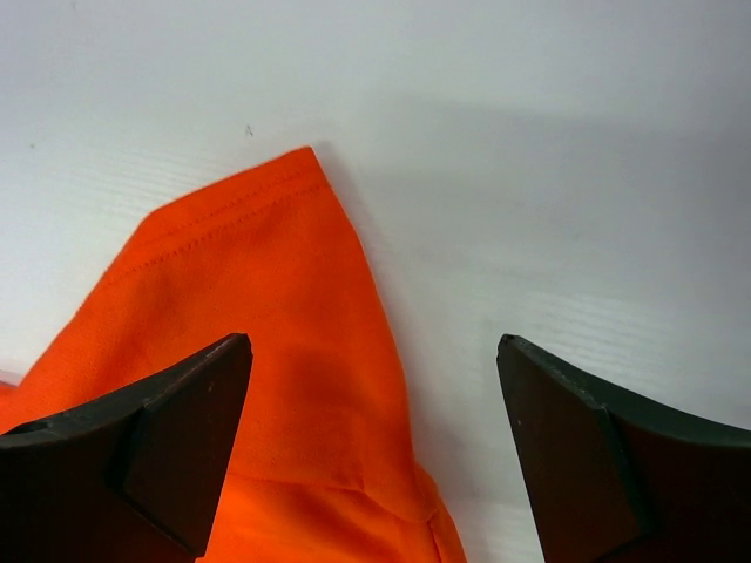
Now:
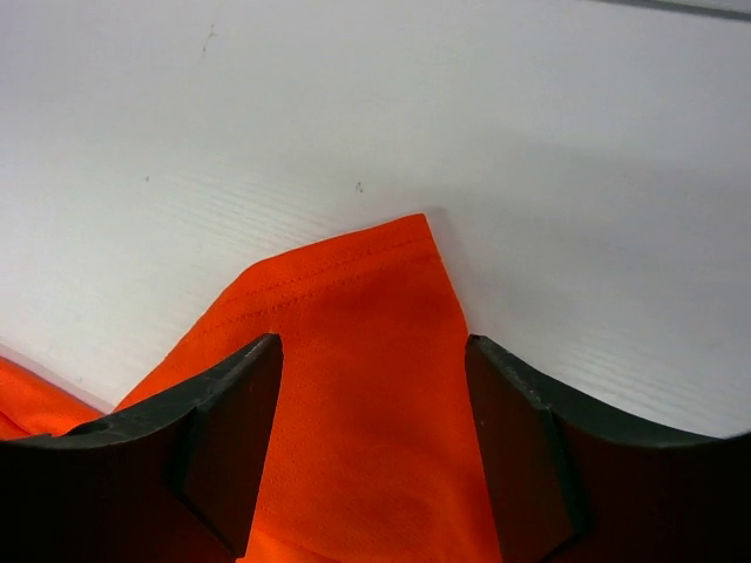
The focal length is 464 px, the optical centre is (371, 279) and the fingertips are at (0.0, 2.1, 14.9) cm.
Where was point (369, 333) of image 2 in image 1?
[271, 266]
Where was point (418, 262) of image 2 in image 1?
[309, 192]
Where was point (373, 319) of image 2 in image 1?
[274, 252]
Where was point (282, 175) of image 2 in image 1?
[170, 126]
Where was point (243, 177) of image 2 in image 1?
[132, 133]
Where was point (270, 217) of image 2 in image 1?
[164, 170]
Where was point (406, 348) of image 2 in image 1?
[308, 276]
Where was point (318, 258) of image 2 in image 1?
[213, 199]
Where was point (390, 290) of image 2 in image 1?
[286, 222]
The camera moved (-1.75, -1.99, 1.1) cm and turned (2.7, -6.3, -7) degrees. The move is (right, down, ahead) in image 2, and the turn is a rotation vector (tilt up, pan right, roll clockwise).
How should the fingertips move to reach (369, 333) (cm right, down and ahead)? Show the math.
In image 1: (271, 266)
Lens distortion: small
Corrected for the turn = (271, 266) rotated by (-2.7, 6.3, 7) degrees = (324, 279)
Disparity in y = 279 - 333 = -54 px
Pixels from centre = 279 - 279 = 0 px
Depth = (focal length * move down - pixels from centre * move ahead) / disparity = (464 * (-1.99) - 0 * 1.1) / (-54) = (-923.36 - 0) / (-54) = -923.36 / (-54) = 17.1 cm
Right of the camera = (x - centre x) * depth / focal length = (369 - 371) * 17.1 / 464 = -0.1 cm
Down from the camera = (y - centre y) * depth / focal length = (333 - 279) * 17.1 / 464 = 2.0 cm
Offset = (right, down, depth) - fingertips = (-0.1, 2.0, 17.1) - (0.0, 2.1, 14.9) = (-0.1, -0.1, 2.2) cm
Would the fingertips close on that exact spot? no
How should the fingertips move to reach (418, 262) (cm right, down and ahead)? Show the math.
In image 1: (309, 192)
Lens distortion: small
Corrected for the turn = (309, 192) rotated by (-2.7, 6.3, 7) degrees = (370, 211)
Disparity in y = 211 - 262 = -51 px
Pixels from centre = 211 - 279 = -68 px
Depth = (focal length * move down - pixels from centre * move ahead) / disparity = (464 * (-1.99) - (-68) * 1.1) / (-51) = (-923.36 - (-74.8)) / (-51) = -848.56 / (-51) = 16.6 cm
Right of the camera = (x - centre x) * depth / focal length = (418 - 371) * 16.6 / 464 = 1.7 cm
Down from the camera = (y - centre y) * depth / focal length = (262 - 279) * 16.6 / 464 = -0.6 cm
Offset = (right, down, depth) - fingertips = (1.7, -0.6, 16.6) - (0.0, 2.1, 14.9) = (1.7, -2.7, 1.7) cm
Would the fingertips close on that exact spot? no
